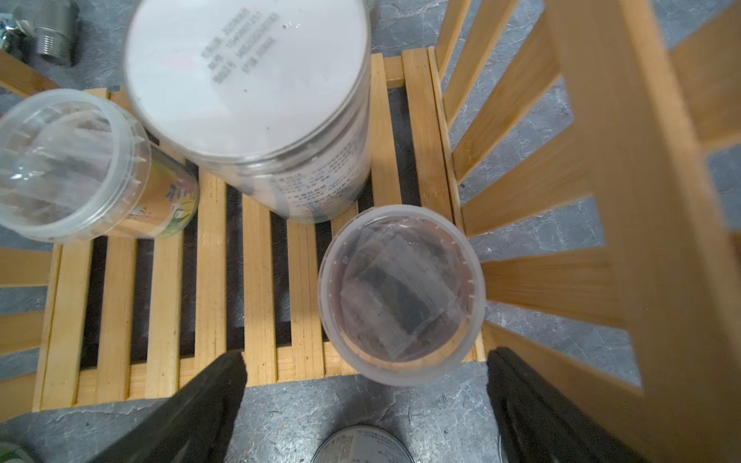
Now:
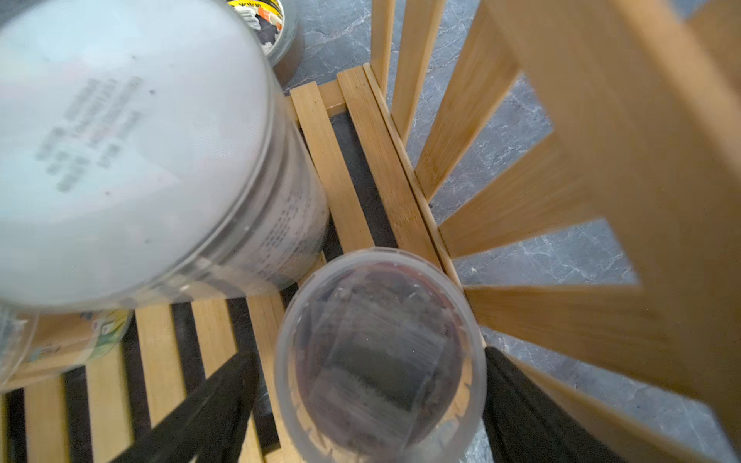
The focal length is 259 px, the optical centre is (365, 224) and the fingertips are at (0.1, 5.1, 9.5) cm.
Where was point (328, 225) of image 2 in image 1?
[366, 181]
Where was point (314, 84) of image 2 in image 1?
[380, 55]
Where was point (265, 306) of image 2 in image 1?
[301, 233]
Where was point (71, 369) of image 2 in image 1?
[144, 237]
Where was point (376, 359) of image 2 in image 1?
[398, 288]
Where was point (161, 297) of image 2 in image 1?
[239, 184]
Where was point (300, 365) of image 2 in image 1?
[341, 268]
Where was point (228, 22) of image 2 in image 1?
out of view
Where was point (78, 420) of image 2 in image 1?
[142, 285]
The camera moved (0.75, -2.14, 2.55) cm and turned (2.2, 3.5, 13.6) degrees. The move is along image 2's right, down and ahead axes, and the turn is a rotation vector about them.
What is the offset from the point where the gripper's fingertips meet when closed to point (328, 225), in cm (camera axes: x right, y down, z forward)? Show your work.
Match in image 1: (366, 181)
Lens distortion: small, but non-square pixels can throw off triangulation
Depth: about 16.5 cm
Right of the camera = (x - centre x) * depth / focal length = (328 - 365) * 16.5 / 259 = -2.4 cm
Down from the camera = (y - centre y) * depth / focal length = (225 - 224) * 16.5 / 259 = 0.1 cm
From the fingertips = (right, down, depth) - fingertips = (-2.4, 0.1, 16.5) - (0.1, 5.1, 9.5) = (-2.5, -5.0, 7.0) cm
Between the fingers? no
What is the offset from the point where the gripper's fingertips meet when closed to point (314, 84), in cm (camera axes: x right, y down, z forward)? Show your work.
Match in image 1: (380, 55)
Lens distortion: small, but non-square pixels can throw off triangulation
Depth: about 18.8 cm
Right of the camera: about -3.7 cm
Down from the camera: about -9.5 cm
From the fingertips = (right, down, depth) - fingertips = (-3.7, -9.5, 18.8) - (0.1, 5.1, 9.5) = (-3.8, -14.6, 9.3) cm
Between the fingers? no
